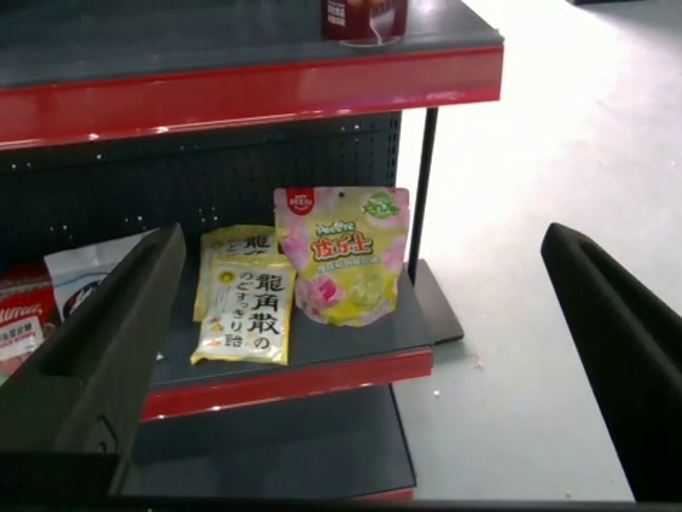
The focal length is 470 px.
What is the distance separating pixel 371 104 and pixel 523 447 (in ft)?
3.259

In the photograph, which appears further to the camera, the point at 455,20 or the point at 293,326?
the point at 293,326

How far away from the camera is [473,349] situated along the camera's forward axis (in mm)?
1249

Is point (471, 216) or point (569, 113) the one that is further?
point (569, 113)

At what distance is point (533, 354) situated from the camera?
1.239 metres

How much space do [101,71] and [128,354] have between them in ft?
0.985

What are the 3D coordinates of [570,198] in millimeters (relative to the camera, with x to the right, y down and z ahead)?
(801, -200, 1655)

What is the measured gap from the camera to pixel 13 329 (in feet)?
2.083

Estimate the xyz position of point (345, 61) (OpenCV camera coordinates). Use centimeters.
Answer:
(0.4, -14.0, 33.9)

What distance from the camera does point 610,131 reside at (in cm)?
191.3

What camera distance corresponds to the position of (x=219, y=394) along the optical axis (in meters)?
0.640

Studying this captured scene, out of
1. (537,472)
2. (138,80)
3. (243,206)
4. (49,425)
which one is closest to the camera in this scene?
(49,425)

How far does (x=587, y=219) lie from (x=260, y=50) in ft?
5.037

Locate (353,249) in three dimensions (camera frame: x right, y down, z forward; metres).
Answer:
(0.017, -0.008, 0.626)

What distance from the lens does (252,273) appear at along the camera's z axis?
735mm

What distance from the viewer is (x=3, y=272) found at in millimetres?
753

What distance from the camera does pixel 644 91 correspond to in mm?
2106

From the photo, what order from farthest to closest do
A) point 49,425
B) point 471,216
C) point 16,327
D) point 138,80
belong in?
point 471,216
point 16,327
point 138,80
point 49,425

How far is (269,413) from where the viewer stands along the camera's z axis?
102.5 cm

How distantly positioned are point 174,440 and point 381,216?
0.705 meters

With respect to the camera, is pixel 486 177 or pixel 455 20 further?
pixel 486 177

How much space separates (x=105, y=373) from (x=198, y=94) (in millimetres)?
289

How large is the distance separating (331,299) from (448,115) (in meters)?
1.513
